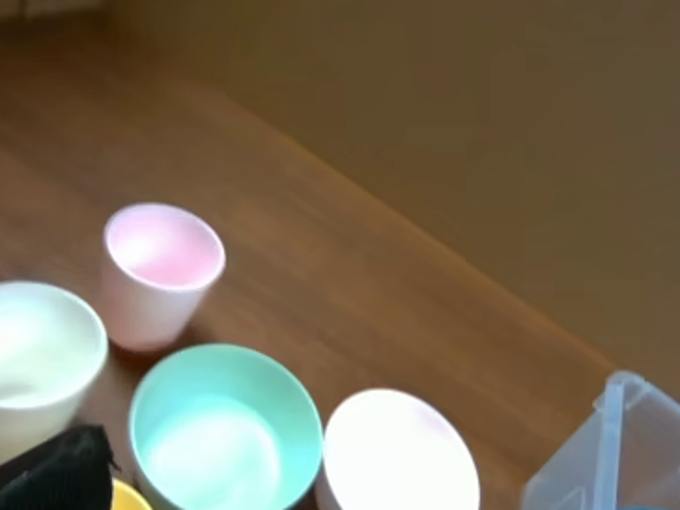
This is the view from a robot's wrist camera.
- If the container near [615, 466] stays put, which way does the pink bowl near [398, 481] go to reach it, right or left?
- Right.
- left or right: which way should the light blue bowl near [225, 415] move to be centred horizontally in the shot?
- Right.
